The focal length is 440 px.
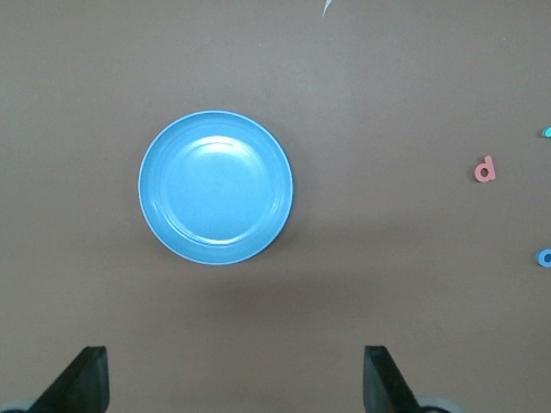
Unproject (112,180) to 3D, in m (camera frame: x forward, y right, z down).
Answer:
(0.573, -0.218, -0.035)

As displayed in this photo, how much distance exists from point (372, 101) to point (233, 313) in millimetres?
339

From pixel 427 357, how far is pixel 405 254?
149 mm

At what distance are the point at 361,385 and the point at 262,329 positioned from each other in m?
0.158

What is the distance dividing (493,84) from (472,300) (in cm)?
28.6

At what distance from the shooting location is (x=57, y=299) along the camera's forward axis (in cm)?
59.8

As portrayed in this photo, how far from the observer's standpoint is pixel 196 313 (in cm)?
59.9

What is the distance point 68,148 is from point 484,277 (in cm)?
58.2

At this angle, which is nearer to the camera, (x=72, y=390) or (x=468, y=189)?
(x=72, y=390)

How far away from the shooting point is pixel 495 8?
53.9 centimetres

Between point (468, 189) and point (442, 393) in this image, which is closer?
point (468, 189)

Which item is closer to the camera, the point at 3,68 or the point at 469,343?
the point at 3,68

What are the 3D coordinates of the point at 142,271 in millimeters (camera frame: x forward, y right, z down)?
(591, -181, 88)

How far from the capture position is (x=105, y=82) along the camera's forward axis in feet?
1.820

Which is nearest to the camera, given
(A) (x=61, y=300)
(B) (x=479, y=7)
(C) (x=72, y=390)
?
(C) (x=72, y=390)

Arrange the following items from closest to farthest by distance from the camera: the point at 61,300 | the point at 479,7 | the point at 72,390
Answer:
the point at 72,390
the point at 479,7
the point at 61,300

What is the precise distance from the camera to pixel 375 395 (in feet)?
0.445

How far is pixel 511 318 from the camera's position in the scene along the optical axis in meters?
0.598

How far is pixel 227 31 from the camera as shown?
1.789 feet

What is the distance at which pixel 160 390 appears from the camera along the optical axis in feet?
2.021

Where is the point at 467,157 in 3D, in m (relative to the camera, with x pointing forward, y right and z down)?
(0.567, 0.250, -0.064)

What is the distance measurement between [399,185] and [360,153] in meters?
0.066

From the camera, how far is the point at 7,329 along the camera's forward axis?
23.81 inches
